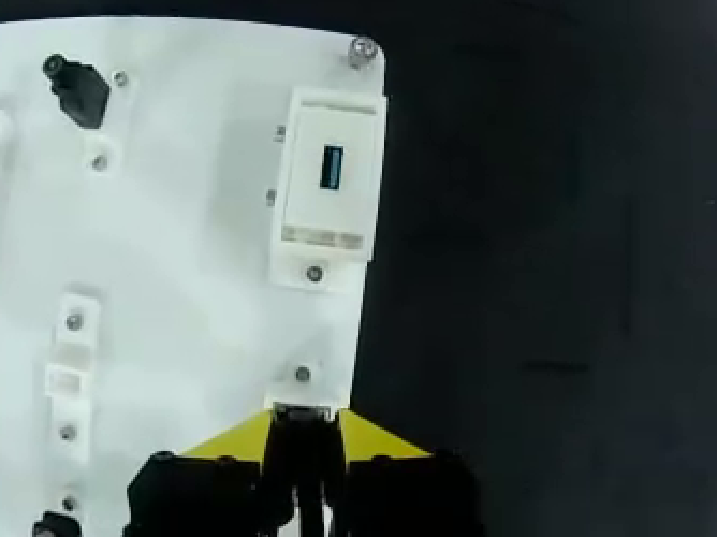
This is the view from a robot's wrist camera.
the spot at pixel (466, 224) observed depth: 15.8 centimeters.
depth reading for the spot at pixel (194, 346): 13.1 centimeters.
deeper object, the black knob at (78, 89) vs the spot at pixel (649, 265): The spot at pixel (649, 265).
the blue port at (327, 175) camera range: 11.9 centimeters.
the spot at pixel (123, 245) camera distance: 13.0 centimeters.
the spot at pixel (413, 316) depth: 15.3 centimeters.
